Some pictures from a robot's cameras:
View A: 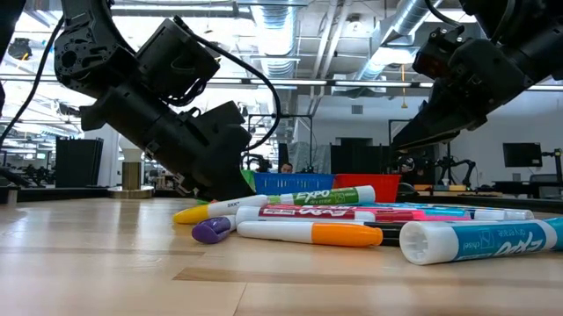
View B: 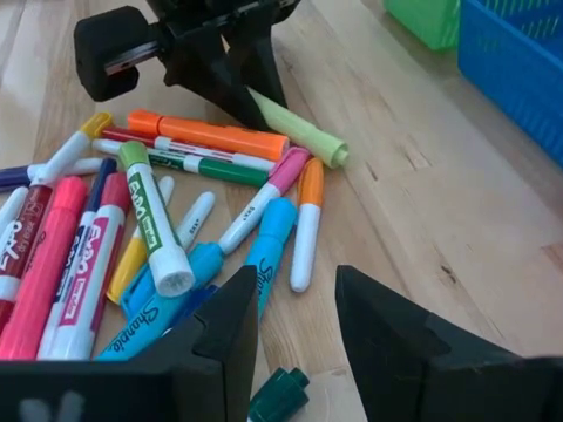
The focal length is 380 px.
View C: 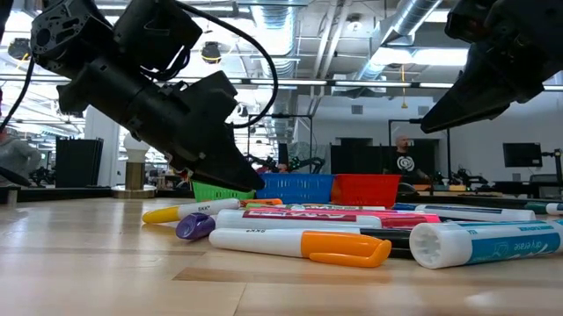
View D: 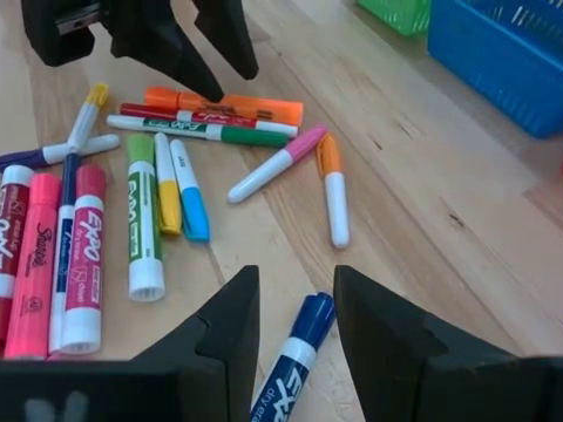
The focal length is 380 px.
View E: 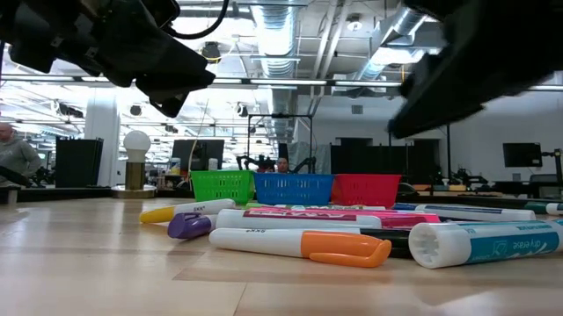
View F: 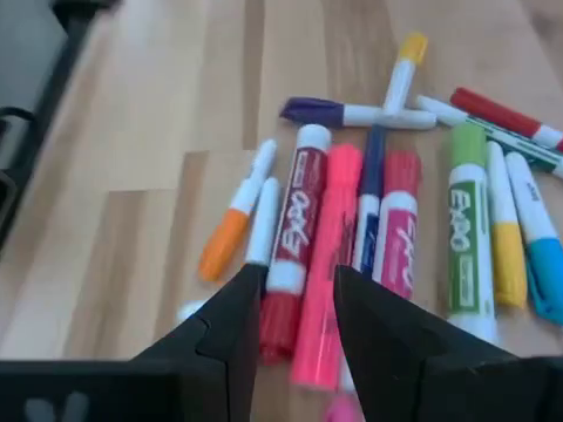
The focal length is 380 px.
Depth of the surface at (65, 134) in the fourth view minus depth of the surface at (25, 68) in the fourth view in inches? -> -1.9
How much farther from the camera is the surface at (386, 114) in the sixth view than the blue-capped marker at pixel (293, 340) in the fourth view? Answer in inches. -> 1.3
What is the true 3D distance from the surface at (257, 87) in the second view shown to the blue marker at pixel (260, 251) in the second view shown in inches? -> 5.3
